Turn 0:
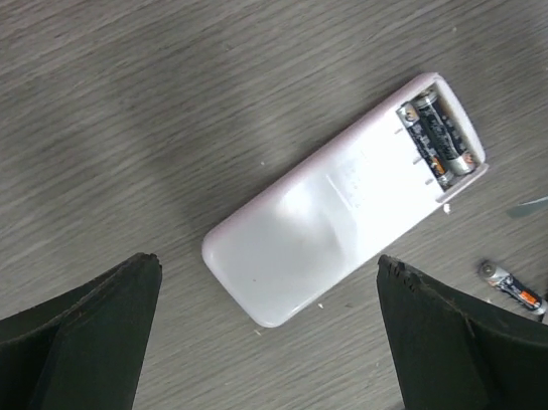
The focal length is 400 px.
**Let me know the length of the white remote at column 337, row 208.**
Approximately 131 millimeters

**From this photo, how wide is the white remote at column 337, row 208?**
Approximately 58 millimeters

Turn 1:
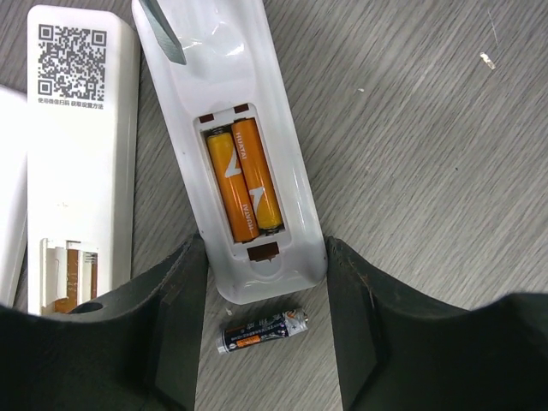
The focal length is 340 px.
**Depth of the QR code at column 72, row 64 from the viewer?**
Approximately 123 millimeters

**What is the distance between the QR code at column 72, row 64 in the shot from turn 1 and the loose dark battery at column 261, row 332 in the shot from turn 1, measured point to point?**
Approximately 133 millimeters

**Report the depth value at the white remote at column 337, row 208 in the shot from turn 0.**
Approximately 189 millimeters

